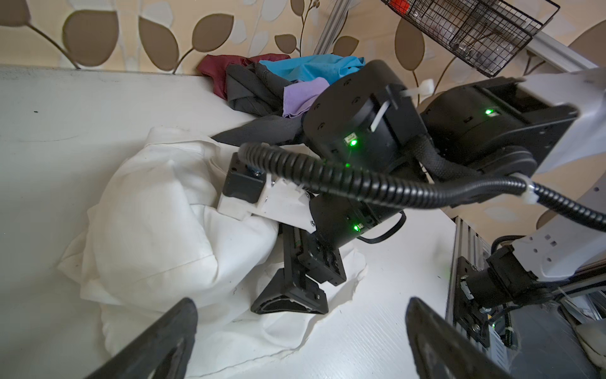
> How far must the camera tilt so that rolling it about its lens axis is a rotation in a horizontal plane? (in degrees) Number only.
51
